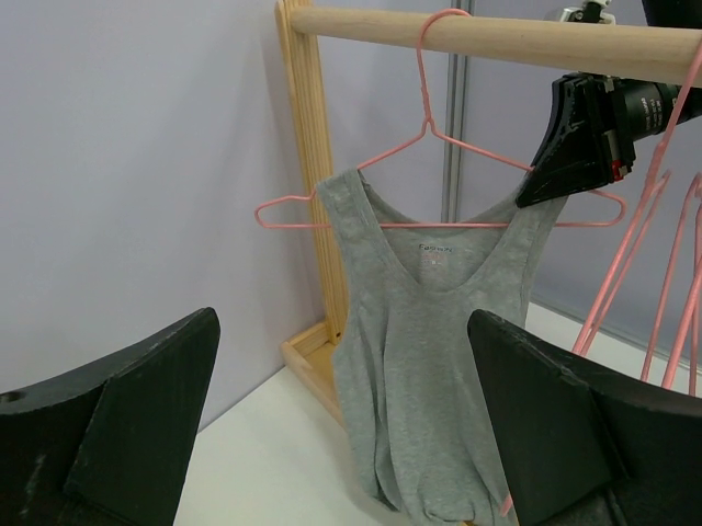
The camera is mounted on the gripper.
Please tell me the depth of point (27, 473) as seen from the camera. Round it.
6 centimeters
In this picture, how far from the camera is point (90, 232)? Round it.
46 centimeters
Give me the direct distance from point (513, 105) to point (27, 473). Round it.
89 centimeters
